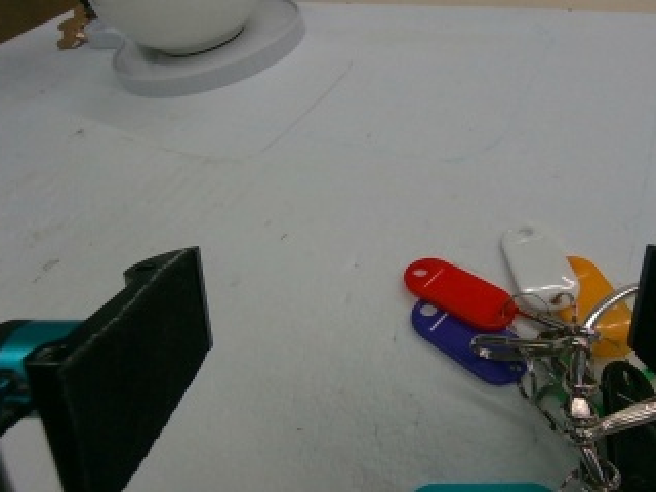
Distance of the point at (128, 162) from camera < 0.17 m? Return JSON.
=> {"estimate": false}
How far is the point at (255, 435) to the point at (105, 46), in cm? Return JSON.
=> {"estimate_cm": 45.3}
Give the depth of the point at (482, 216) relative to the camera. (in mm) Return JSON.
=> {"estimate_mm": 201}
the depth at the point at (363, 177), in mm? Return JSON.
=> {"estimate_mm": 239}
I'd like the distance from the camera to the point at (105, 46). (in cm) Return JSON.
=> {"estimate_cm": 46.7}
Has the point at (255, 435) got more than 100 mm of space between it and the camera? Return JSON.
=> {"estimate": true}
